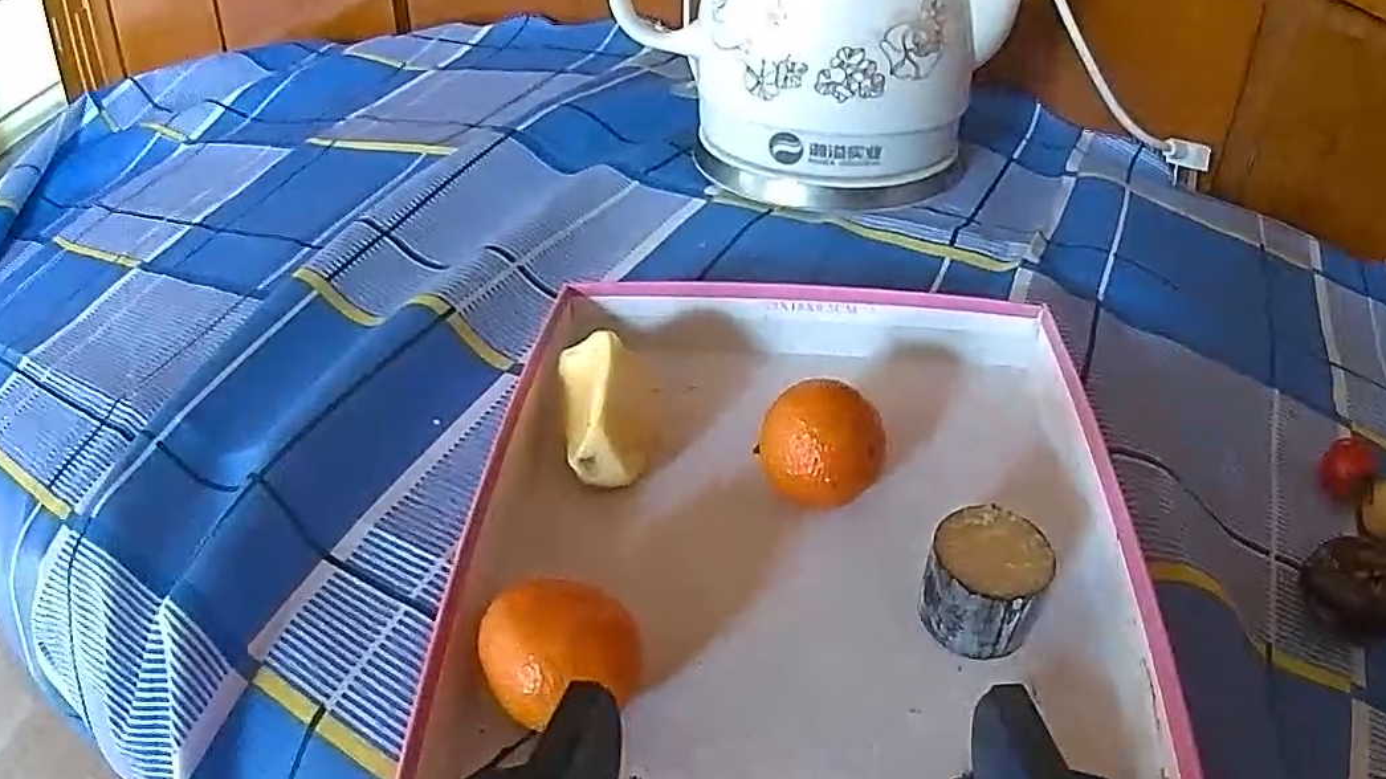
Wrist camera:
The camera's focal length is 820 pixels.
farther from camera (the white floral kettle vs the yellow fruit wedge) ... The white floral kettle
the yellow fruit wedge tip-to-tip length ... 5 centimeters
